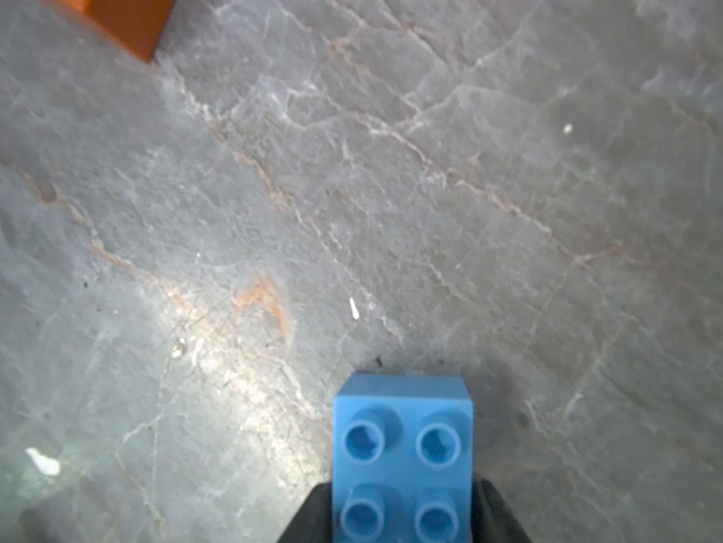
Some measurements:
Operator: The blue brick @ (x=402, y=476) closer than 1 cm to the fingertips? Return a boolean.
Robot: false
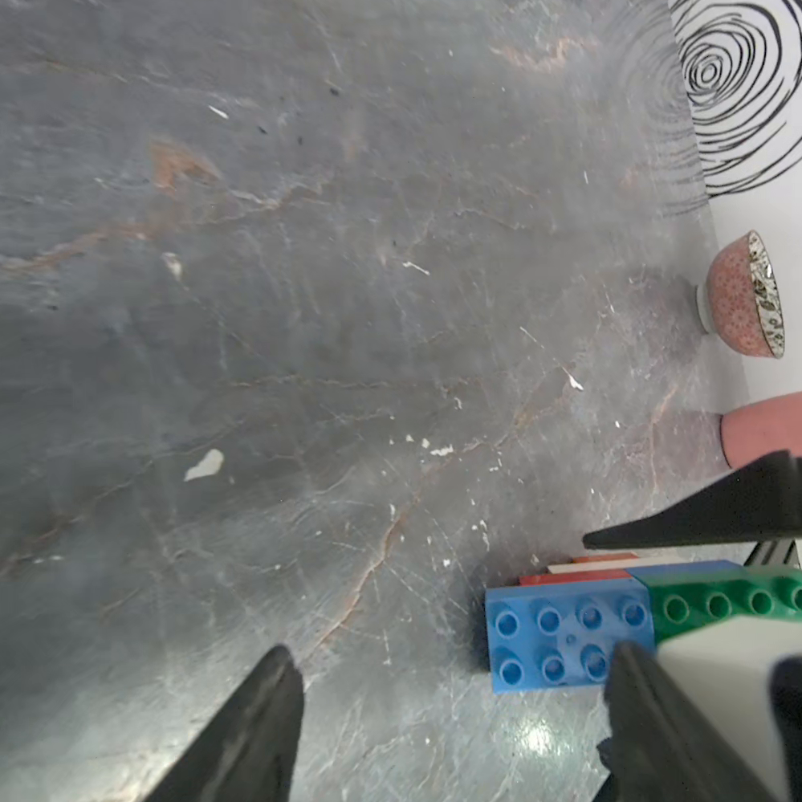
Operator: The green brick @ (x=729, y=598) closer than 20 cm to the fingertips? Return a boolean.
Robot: true
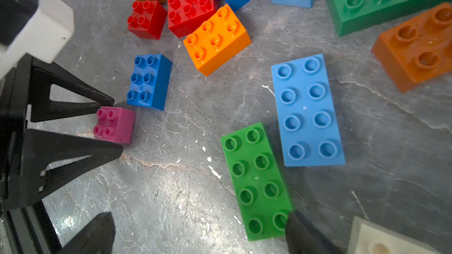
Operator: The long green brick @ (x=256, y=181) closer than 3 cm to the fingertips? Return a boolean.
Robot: false
